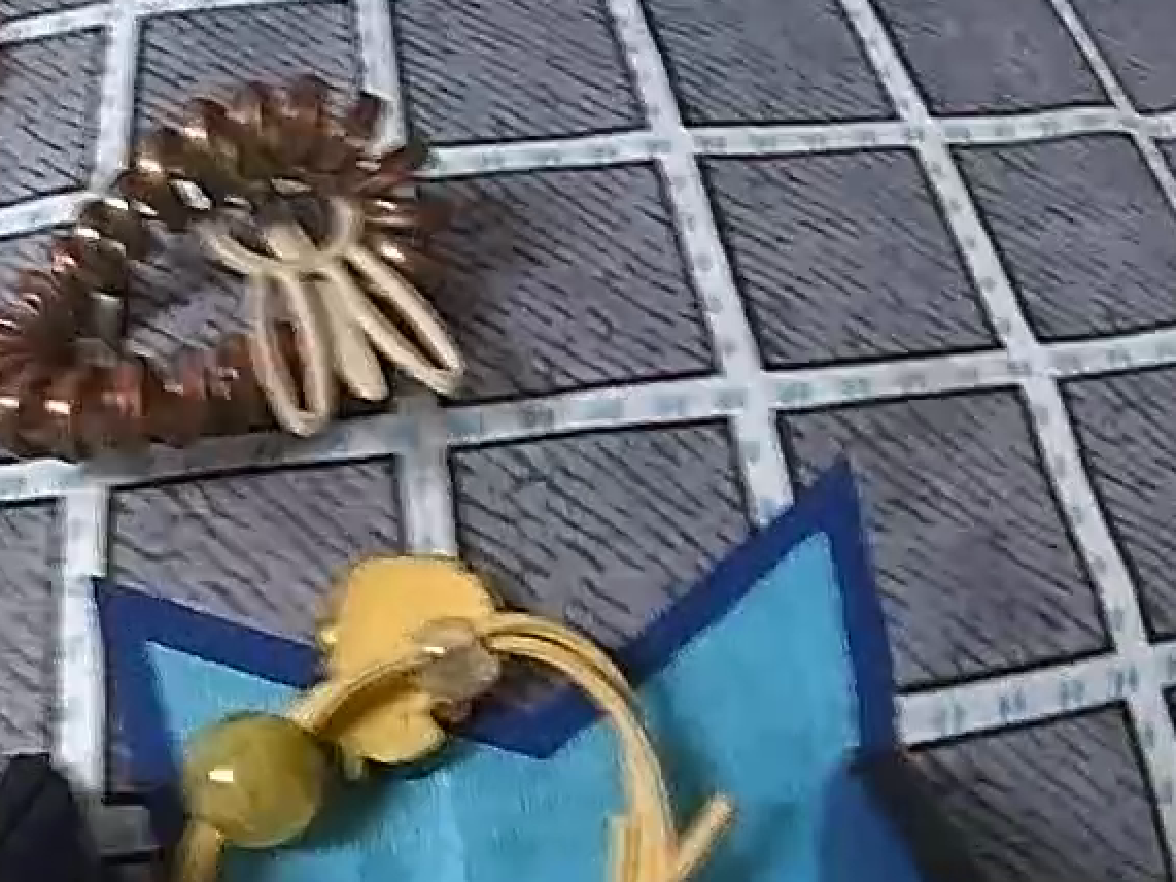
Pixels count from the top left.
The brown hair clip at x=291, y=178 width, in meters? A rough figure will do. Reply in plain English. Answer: A grasp on the brown hair clip at x=291, y=178 requires a jaw opening of about 0.05 m.
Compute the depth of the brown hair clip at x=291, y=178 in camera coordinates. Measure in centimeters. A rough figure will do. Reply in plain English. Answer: The distance between the lens and the brown hair clip at x=291, y=178 is 15 cm.
